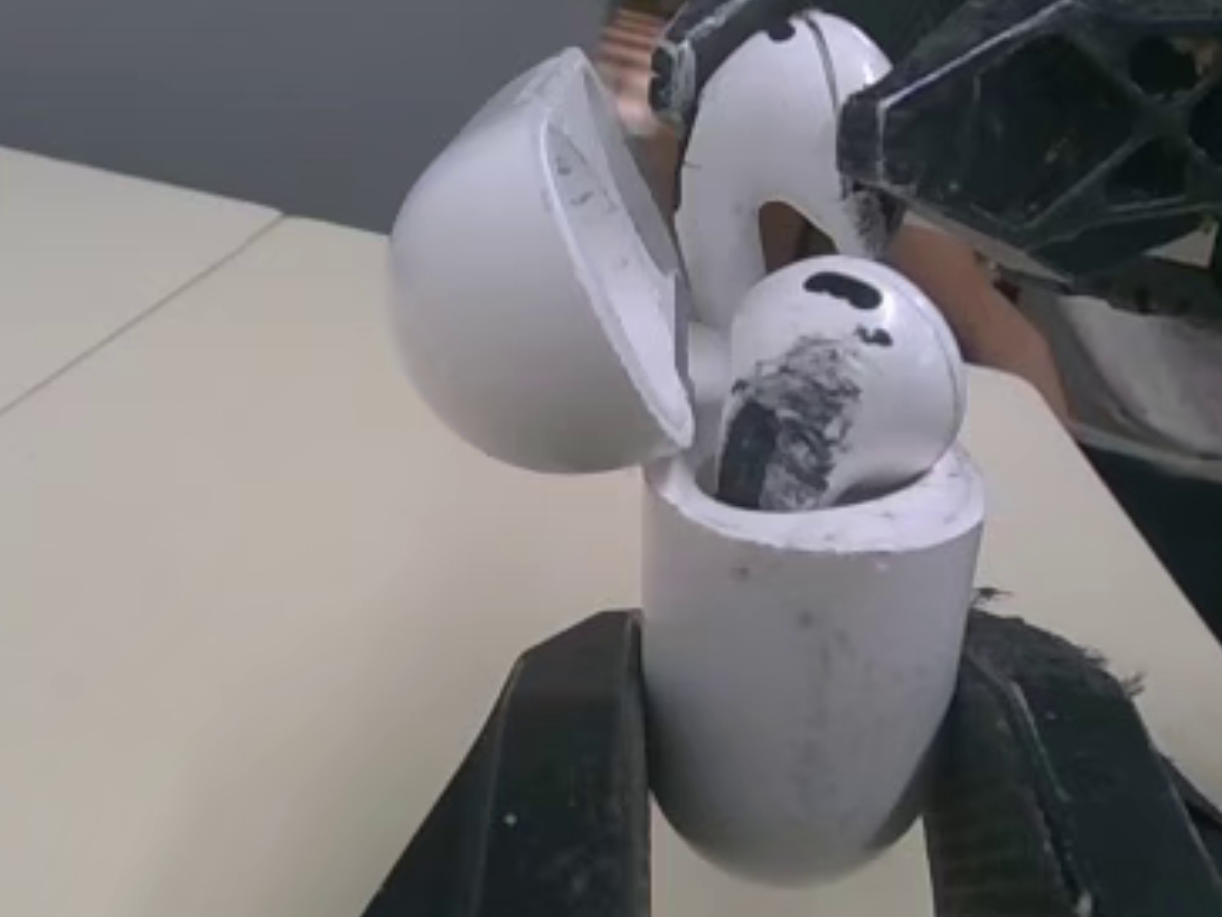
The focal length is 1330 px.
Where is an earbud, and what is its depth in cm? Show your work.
Position in the image: (844, 361)
Opposite edges: (731, 377), (966, 396)
Size in the image = sqrt((966 - 731)^2 + (396 - 377)^2) = 236 px
Actual size ≈ 1.4 cm
Depth = focal length * actual size / size in the image = 1330 * 1.4 / 236 = 7.9 cm
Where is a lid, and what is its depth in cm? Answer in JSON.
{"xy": [535, 270], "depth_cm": 7.4}
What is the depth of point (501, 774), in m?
0.072
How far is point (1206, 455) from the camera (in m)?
1.108
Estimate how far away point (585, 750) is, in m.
0.073
